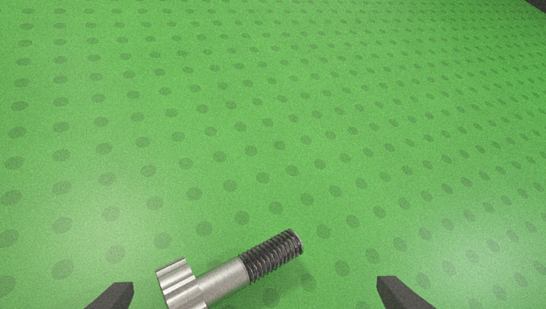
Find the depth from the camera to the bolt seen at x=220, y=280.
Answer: The bolt seen at x=220, y=280 has a depth from the camera of 13.7 cm.
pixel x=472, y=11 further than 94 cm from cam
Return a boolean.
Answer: false
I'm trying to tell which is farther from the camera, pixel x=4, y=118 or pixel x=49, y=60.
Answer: Checking pixel x=4, y=118 against pixel x=49, y=60, the farther from the camera turns out to be pixel x=49, y=60.
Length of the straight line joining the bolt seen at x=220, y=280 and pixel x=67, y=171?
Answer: The vector from the bolt seen at x=220, y=280 to pixel x=67, y=171 has a length of 11.9 cm.
